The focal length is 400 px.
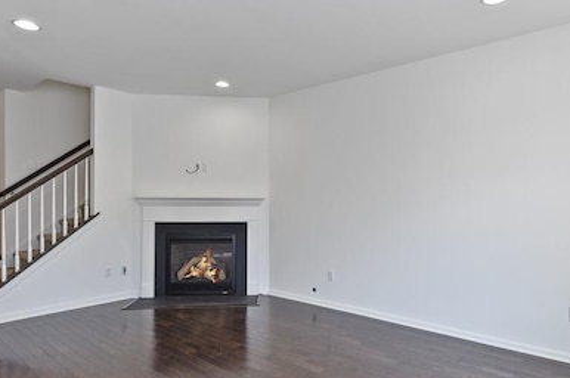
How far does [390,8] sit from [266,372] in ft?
8.94

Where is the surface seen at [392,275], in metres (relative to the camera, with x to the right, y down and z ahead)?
(1.11, 0.89, 3.96)

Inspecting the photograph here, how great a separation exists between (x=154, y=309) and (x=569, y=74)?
4608 millimetres

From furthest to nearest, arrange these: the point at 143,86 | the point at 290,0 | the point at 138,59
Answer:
the point at 143,86
the point at 138,59
the point at 290,0

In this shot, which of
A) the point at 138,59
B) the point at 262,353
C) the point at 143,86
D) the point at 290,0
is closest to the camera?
the point at 290,0

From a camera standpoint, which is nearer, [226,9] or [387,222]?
[226,9]

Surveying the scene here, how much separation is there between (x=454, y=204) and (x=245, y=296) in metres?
2.88

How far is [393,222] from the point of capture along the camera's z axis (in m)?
3.97

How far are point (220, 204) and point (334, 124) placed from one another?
1.81 meters

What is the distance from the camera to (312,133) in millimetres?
4786

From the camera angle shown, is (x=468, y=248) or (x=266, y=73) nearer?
(x=468, y=248)

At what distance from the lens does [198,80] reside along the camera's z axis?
4.60 m

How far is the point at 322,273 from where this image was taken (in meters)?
4.64

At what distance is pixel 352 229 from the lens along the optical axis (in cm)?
434

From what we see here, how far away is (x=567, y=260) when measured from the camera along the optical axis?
112 inches

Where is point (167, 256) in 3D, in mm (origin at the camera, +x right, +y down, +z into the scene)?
(-1470, 861, 5197)

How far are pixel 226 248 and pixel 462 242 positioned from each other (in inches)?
118

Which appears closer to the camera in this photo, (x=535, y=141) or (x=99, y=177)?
(x=535, y=141)

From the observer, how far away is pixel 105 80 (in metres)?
4.72

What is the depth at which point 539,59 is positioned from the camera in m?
3.01

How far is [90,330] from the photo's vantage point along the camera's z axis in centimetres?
391

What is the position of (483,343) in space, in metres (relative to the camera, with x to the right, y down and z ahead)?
(1.72, 1.33, 3.25)

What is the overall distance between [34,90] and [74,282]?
269 cm
